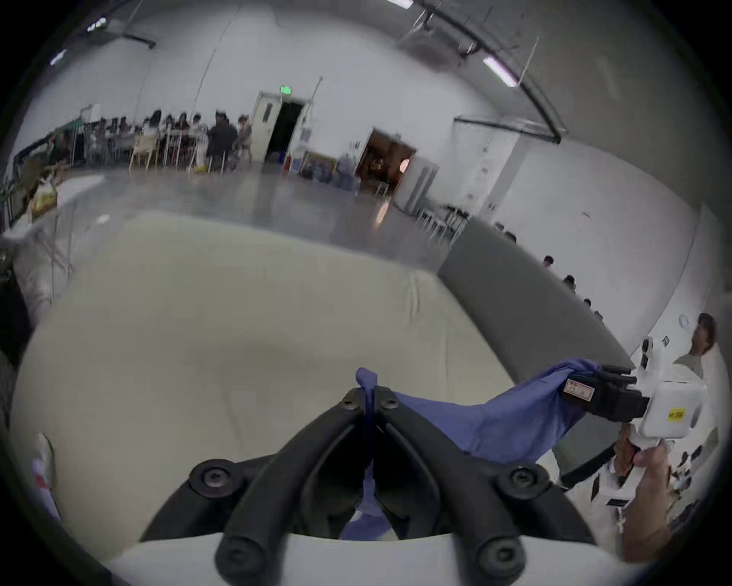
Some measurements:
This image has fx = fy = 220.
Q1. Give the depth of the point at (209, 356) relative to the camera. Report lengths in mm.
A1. 454 mm

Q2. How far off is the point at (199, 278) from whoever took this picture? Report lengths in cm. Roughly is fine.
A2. 63 cm

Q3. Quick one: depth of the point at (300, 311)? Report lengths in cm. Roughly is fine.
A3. 73 cm

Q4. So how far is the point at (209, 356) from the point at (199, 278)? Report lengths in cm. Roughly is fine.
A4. 34 cm

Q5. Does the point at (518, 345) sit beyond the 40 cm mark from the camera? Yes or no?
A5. Yes

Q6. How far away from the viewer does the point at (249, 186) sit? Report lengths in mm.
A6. 3165 mm

